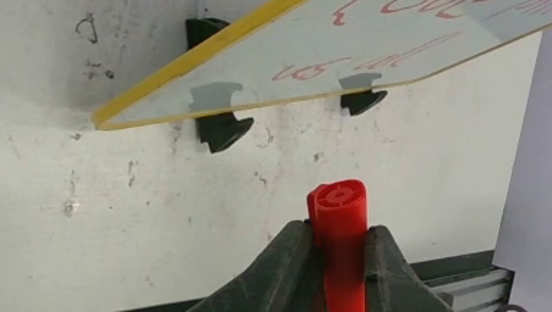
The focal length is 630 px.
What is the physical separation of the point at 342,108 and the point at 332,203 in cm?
34.6

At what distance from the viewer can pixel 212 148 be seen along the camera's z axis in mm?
362

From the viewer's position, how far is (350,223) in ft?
0.429

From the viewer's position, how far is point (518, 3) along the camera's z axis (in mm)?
310

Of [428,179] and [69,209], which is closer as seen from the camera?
[69,209]

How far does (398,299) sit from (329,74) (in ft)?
0.854

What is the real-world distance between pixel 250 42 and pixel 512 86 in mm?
584

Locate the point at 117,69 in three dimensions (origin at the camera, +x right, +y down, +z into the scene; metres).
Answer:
(-0.077, -0.043, 0.323)

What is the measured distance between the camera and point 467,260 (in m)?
0.747

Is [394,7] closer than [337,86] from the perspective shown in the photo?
Yes

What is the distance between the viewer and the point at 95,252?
33.7cm

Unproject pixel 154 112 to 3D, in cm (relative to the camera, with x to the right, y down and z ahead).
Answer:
(-5.5, -2.0, 29.9)

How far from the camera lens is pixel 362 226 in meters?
0.133

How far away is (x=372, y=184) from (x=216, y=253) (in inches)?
7.00

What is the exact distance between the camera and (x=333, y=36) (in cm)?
26.0

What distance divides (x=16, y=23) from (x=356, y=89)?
23.0 cm

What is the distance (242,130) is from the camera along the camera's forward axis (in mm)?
351

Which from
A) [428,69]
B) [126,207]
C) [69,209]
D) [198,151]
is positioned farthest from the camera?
[428,69]

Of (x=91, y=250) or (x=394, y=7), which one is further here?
(x=91, y=250)

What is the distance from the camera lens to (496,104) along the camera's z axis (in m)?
0.703

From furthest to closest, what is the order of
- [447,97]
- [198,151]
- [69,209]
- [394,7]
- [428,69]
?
[447,97], [428,69], [198,151], [69,209], [394,7]

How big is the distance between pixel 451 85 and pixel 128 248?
1.234ft

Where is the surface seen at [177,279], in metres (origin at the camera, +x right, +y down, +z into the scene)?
(-0.057, 0.074, 0.384)
